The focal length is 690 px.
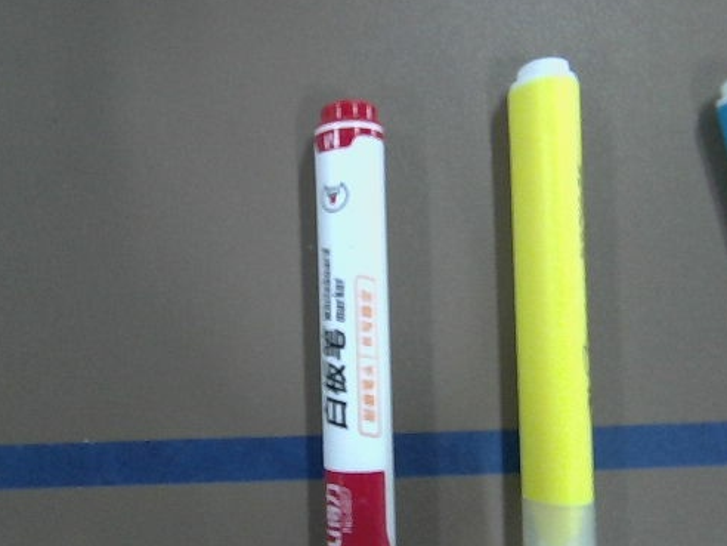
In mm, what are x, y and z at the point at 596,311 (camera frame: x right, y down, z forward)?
(54, 9, 163)

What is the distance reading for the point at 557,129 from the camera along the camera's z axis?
153 mm

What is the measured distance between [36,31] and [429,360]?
0.119m

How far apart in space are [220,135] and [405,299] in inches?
2.26

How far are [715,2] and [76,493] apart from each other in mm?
189

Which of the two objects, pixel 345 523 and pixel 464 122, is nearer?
pixel 345 523

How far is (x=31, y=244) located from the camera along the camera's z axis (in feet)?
0.502

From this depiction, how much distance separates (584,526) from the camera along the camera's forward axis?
0.146m

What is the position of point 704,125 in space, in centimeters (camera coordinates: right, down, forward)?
(8.1, -3.5, 16.9)

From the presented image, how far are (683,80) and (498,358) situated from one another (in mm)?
80

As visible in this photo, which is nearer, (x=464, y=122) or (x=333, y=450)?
(x=333, y=450)

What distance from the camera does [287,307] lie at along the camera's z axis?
15.7 centimetres

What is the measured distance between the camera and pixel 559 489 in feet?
0.478

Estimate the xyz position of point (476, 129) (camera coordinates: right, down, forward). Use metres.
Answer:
(0.026, -0.034, 0.165)

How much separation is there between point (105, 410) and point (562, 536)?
0.338ft

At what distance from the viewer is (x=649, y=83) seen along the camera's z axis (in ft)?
0.555

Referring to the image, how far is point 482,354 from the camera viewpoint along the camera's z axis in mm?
160

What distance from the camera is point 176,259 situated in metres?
0.156

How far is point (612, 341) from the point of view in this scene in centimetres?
16.2

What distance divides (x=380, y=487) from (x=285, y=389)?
0.031m
